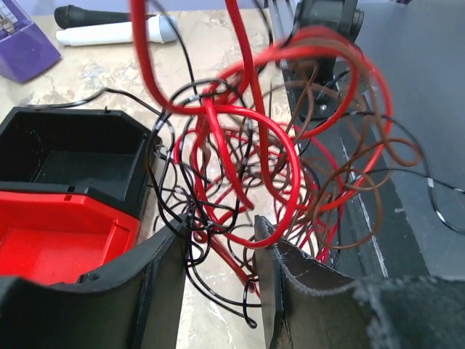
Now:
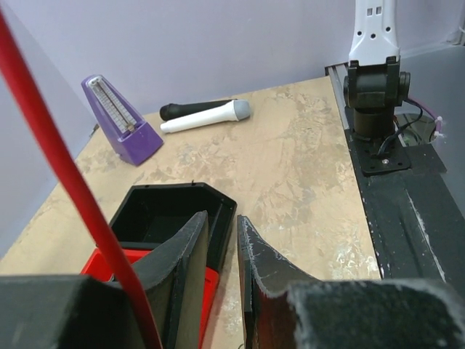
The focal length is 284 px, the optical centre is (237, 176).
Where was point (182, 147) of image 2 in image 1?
[89, 67]
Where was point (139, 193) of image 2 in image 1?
[26, 117]
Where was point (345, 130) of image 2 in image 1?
[283, 70]
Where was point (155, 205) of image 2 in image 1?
[51, 136]
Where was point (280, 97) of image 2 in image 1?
[213, 23]
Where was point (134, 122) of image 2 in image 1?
[14, 19]
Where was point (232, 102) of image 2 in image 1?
[156, 18]
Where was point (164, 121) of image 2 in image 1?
[62, 28]
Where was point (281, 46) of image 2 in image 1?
out of view
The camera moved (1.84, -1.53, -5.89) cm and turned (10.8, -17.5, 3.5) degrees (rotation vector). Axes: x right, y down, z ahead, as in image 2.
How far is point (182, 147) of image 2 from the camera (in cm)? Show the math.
Same point in image 1: (89, 67)
Lens distortion: small
Corrected for the turn = (89, 67) rotated by (-10.8, 17.5, -3.5) degrees = (187, 138)
Shift in y = 138 - 147 = -9 px, too small to triangulate
Depth by eye ~ 66.6 cm
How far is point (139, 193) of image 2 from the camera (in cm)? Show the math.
Same point in image 1: (26, 117)
Lens distortion: small
Corrected for the turn = (26, 117) rotated by (-10.8, 17.5, -3.5) degrees = (140, 185)
Shift in y = 185 - 193 = -8 px, too small to triangulate
Depth by eye ~ 47.9 cm
